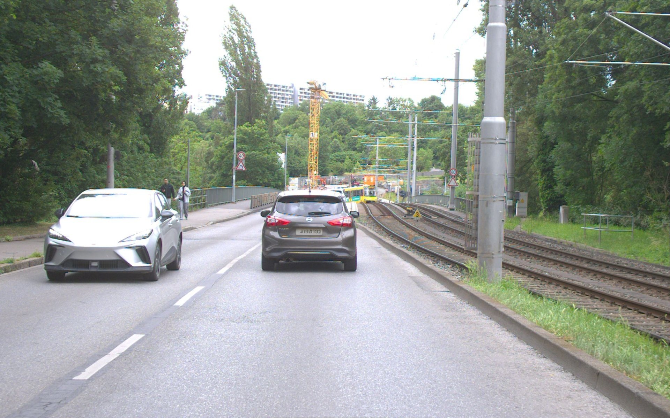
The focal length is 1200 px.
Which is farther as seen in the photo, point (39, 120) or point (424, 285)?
point (39, 120)

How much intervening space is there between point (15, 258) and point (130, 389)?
13.3 m

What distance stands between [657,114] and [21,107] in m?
28.9

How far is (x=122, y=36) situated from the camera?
1239 inches

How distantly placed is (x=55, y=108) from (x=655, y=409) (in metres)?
24.5

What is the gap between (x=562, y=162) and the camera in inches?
2525

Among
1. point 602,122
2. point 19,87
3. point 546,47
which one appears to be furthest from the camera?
point 546,47

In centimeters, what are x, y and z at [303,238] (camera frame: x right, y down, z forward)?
(-52, 59, 2102)

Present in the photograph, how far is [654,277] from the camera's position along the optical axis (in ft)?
96.8

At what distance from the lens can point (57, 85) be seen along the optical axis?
30532mm

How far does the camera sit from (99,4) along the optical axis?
32.1 metres

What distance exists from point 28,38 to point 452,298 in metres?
21.8

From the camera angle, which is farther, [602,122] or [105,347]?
[602,122]

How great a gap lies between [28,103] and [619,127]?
35.9m

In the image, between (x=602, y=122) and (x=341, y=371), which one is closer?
(x=341, y=371)

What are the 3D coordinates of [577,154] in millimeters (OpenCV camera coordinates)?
(12317, -2528, 60100)

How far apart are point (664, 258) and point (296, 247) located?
16385 millimetres

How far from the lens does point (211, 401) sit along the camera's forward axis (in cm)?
856

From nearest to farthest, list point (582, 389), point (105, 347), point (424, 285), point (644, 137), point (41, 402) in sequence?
point (41, 402) < point (582, 389) < point (105, 347) < point (424, 285) < point (644, 137)

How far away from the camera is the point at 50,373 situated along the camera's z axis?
9.75 metres

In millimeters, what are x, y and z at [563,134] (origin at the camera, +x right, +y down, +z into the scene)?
(11512, -3466, 59782)

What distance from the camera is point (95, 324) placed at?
13278 millimetres

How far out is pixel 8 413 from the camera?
8.09 meters
